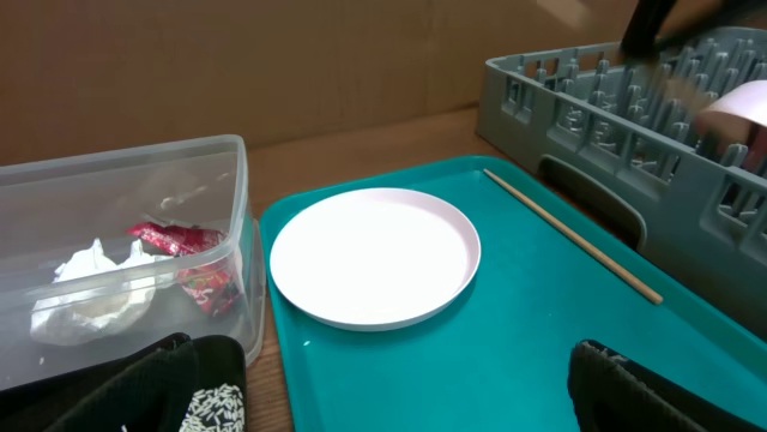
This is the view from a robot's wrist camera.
Quick one: depth of the plate at (374, 263)? Give it in mm. Return JSON.

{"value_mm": 355}

Sideways move to line up with the plate at (374, 263), please. Give it in mm. Return JSON. Count right as positive.

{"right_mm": -9}

